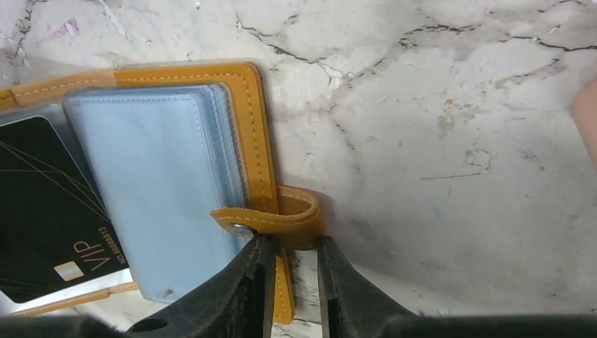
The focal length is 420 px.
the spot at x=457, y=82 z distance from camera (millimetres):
110
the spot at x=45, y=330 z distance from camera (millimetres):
33
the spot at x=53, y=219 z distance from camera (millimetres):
164
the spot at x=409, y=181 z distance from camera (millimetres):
127
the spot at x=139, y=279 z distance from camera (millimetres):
184
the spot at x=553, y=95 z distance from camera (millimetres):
101
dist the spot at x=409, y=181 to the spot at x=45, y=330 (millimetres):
109
